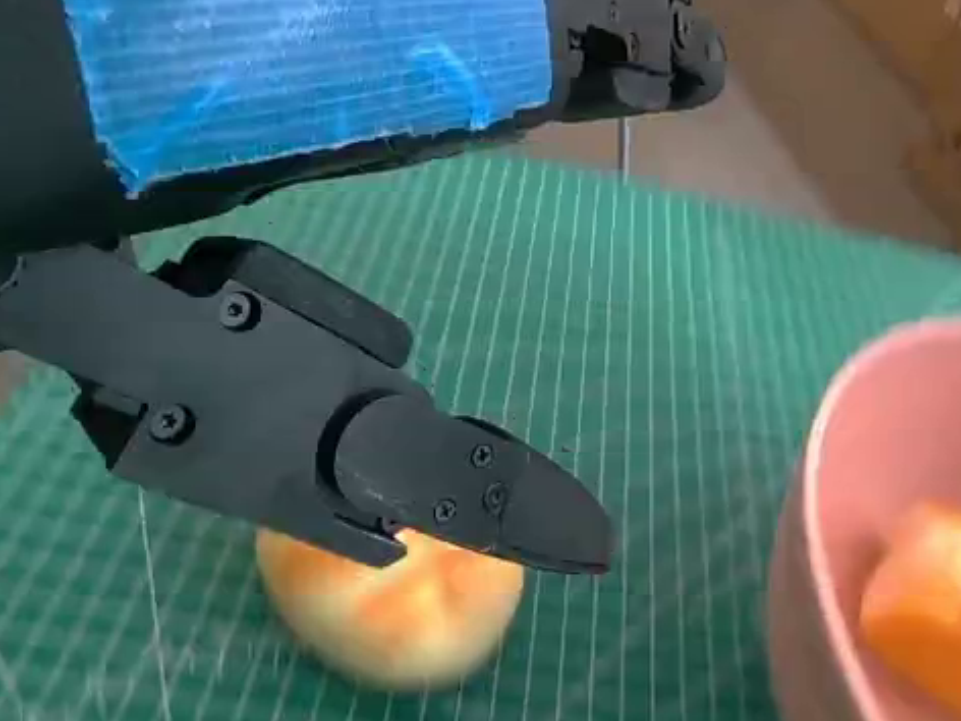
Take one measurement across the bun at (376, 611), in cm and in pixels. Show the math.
Physical span: about 6.5 cm
Opposite edges: (275, 611), (514, 611)
Apparent span = 514 - 275 = 239 px
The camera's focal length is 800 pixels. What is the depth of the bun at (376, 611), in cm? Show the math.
Distance from the camera = focal length * physical span / apparent span = 800 * 6.5 / 239 = 21.8 cm
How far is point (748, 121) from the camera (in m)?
1.84
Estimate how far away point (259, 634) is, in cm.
22.5
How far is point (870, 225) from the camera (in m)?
1.66
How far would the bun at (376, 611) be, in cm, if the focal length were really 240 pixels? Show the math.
Distance from the camera = focal length * physical span / apparent span = 240 * 6.5 / 239 = 6.5 cm
